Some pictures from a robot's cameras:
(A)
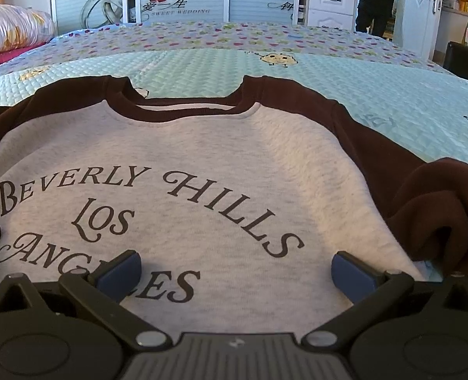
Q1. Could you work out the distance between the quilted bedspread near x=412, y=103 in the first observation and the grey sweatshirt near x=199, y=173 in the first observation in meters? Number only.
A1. 0.320

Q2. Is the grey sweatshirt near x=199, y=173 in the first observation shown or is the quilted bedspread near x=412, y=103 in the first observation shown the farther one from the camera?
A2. quilted bedspread

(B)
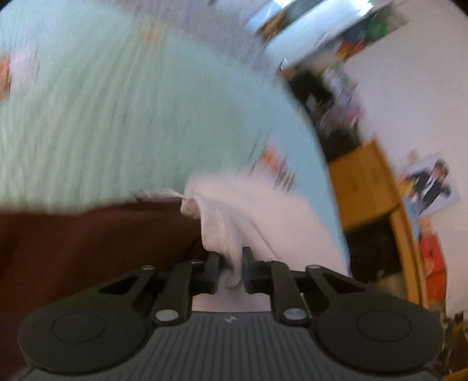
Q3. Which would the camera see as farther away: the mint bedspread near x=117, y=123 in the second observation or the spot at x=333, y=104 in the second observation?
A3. spot at x=333, y=104 in the second observation

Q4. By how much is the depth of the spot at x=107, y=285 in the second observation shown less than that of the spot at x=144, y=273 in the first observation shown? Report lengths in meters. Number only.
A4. 0.072

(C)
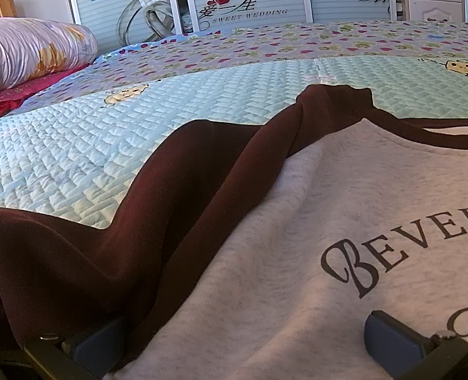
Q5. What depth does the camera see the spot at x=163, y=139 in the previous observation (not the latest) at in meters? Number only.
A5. 0.284

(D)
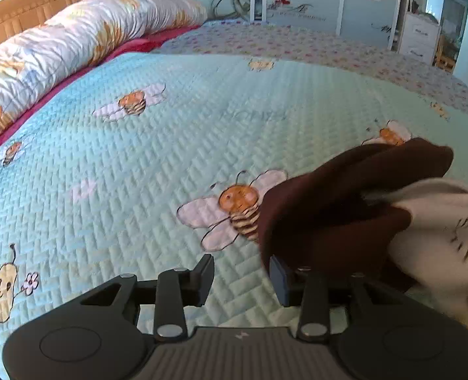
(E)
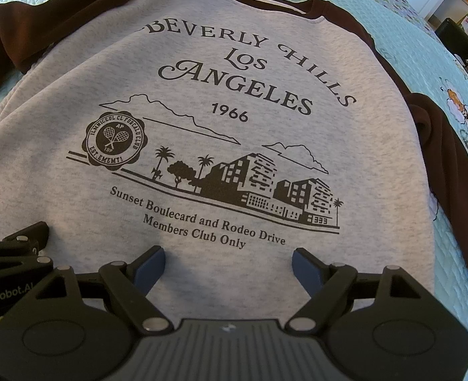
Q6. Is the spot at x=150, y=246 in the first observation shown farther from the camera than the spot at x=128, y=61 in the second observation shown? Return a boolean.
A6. False

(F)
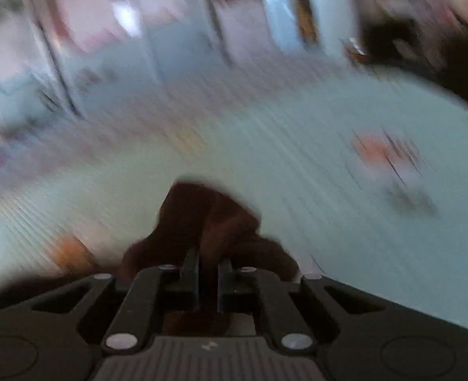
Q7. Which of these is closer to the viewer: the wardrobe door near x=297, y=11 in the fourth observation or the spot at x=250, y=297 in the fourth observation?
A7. spot at x=250, y=297 in the fourth observation

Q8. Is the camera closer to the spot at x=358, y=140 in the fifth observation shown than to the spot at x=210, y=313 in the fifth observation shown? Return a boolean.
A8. False

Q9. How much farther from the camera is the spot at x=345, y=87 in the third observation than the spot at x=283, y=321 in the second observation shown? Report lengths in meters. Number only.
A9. 0.225

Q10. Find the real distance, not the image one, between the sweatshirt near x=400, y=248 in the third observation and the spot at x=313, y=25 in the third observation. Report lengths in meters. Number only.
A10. 1.062

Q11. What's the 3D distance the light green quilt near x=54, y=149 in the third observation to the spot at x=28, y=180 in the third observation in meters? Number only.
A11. 0.079

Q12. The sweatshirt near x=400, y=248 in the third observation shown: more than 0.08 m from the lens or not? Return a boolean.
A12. True

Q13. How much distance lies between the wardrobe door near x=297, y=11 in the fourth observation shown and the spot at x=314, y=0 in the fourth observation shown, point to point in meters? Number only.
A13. 0.189

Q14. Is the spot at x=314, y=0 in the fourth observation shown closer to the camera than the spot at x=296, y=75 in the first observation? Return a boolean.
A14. False

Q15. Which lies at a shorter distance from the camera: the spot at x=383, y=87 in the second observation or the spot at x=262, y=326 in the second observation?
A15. spot at x=262, y=326 in the second observation

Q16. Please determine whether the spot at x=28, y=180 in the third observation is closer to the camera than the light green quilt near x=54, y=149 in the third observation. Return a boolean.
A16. True

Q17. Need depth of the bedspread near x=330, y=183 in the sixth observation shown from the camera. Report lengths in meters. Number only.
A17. 0.448

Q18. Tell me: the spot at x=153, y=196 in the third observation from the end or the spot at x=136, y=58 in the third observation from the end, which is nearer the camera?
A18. spot at x=153, y=196 in the third observation from the end

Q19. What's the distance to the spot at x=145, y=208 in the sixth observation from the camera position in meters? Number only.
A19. 0.520

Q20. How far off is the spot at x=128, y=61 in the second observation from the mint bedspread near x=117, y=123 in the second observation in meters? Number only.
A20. 0.152

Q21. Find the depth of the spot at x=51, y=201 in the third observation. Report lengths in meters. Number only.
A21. 0.285

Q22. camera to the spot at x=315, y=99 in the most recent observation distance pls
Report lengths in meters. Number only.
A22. 0.763

